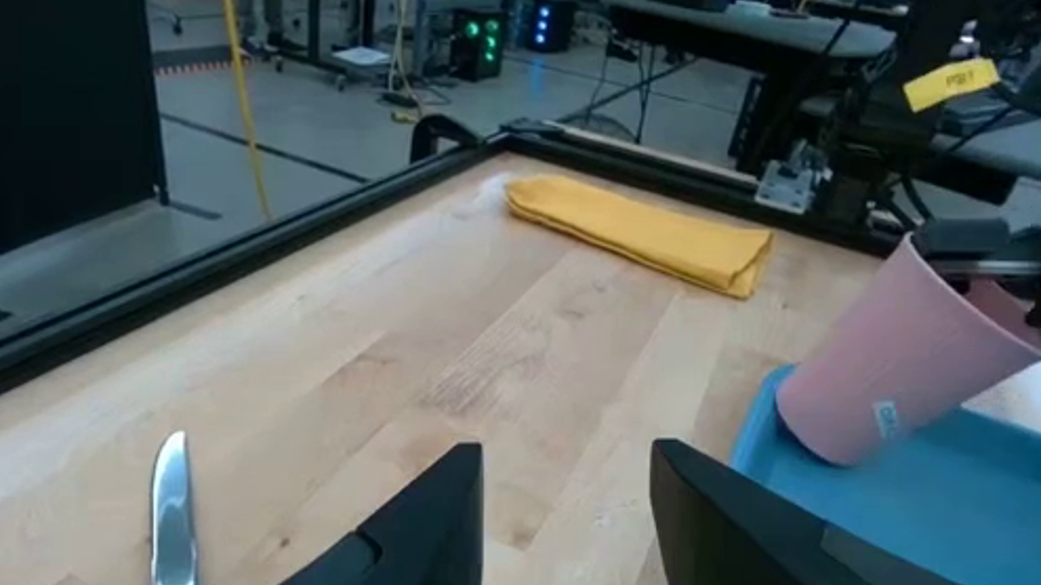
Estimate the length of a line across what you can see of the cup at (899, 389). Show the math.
Physical size ~ 11.9 cm
Endpoints: (838, 464), (994, 276)
Size in the image = sqrt((994 - 838)**2 + (464 - 276)**2) = 244 px
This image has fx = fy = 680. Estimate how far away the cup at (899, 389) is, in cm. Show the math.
Depth = focal length * physical size / size in the image = 680 * 11.9 / 244 = 33.2 cm
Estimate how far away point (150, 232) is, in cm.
256.3
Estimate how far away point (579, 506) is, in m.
0.327
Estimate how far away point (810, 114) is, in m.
1.081
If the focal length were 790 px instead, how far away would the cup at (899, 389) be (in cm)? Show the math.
Depth = focal length * physical size / size in the image = 790 * 11.9 / 244 = 38.5 cm
